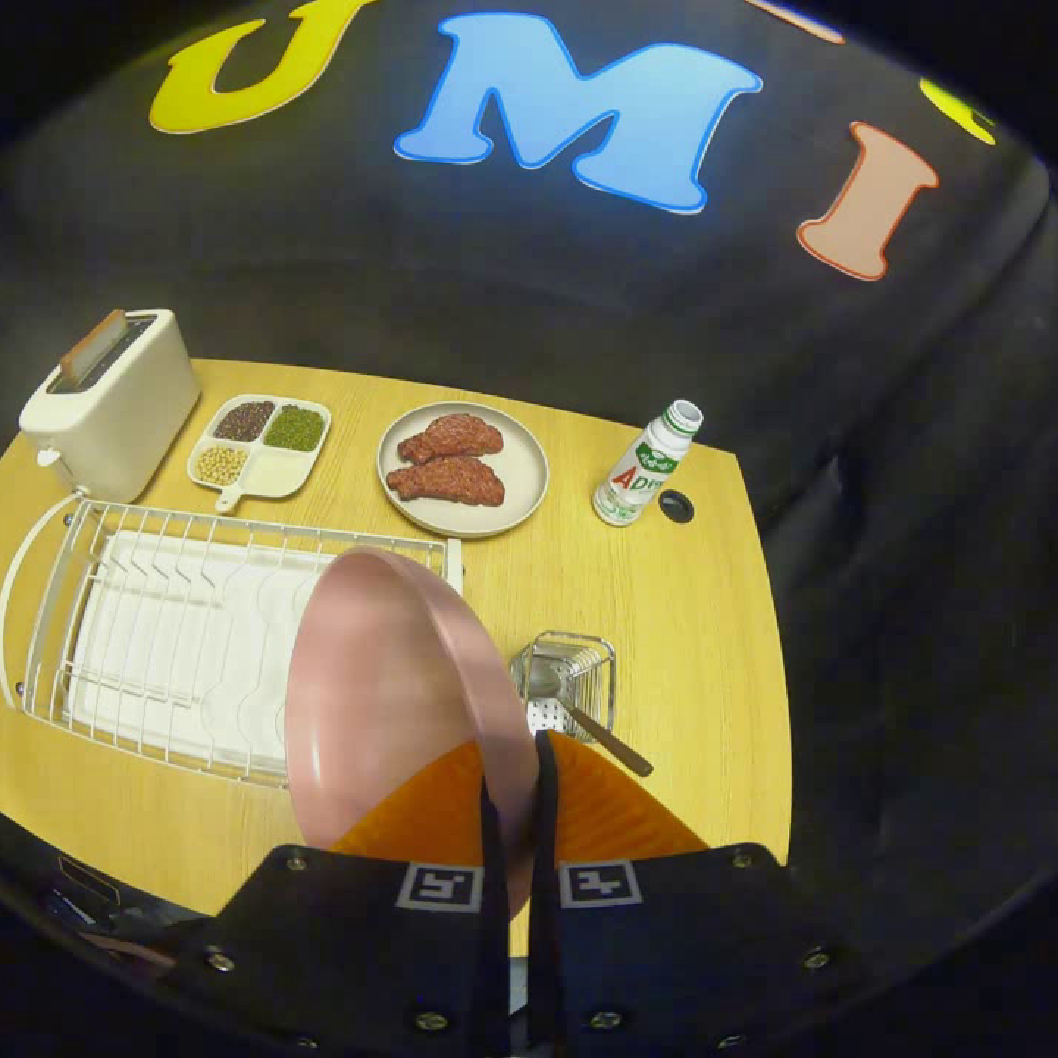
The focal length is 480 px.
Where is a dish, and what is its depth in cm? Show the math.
Position in the image: (516, 509)
Opposite edges: (376, 470), (548, 470)
Size in pixels = 548 − 376 = 172 px
Actual size ≈ 20.5 cm
Distance = focal length × actual size / size in pixels = 480 × 20.5 / 172 = 57.2 cm
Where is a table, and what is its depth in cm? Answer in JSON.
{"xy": [686, 617], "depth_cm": 53.4}
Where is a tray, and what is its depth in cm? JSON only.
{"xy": [259, 443], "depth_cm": 50.1}
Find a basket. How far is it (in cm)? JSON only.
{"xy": [582, 661], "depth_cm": 41.1}
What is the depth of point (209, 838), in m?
0.276
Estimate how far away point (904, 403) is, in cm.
58.6
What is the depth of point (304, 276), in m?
0.471
